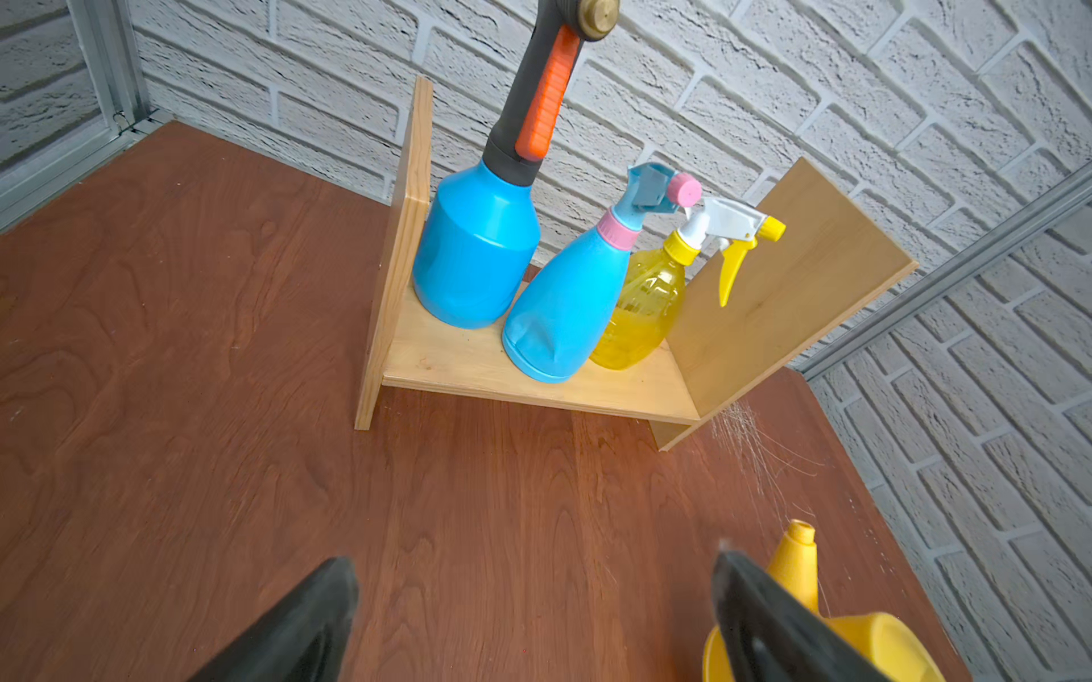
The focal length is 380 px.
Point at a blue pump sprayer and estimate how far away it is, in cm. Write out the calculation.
Position in the image: (559, 316)
Edge pixels: (523, 371), (665, 166)
Span in pixels = sqrt((665 - 523)^2 + (371 - 166)^2) = 249 px
Real span: about 19.1 cm
Depth = focal length * real span / span in pixels = 380 * 19.1 / 249 = 29.1 cm
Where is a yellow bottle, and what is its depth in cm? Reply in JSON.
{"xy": [654, 290], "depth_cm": 35.5}
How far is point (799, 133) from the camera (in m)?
0.512
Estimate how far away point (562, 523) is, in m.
0.372
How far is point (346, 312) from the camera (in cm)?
40.3
